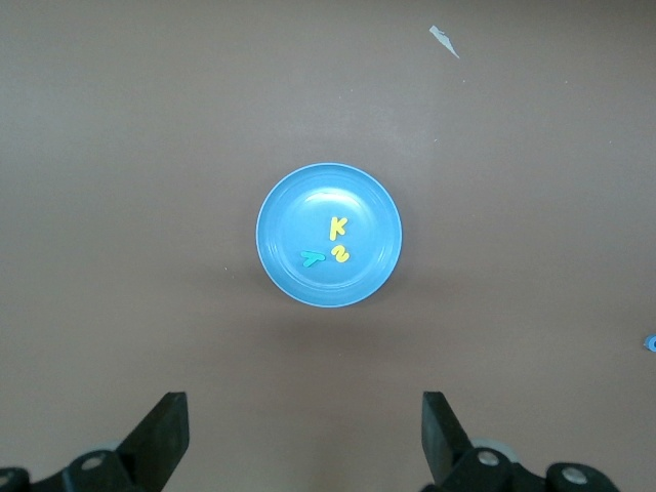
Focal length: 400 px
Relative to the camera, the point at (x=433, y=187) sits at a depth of 549 millimeters.
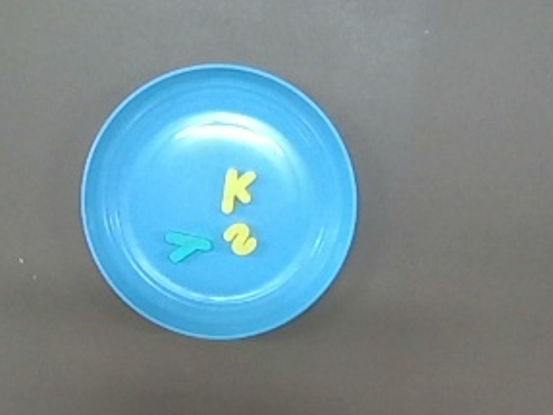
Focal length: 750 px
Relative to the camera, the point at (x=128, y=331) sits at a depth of 570 millimeters.
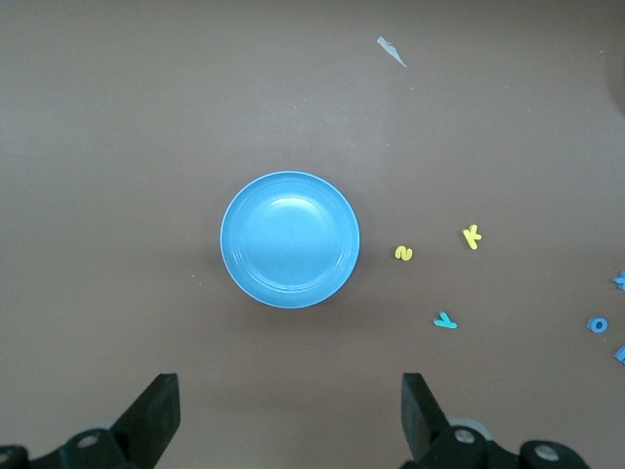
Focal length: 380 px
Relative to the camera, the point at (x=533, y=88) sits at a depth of 536 millimeters.
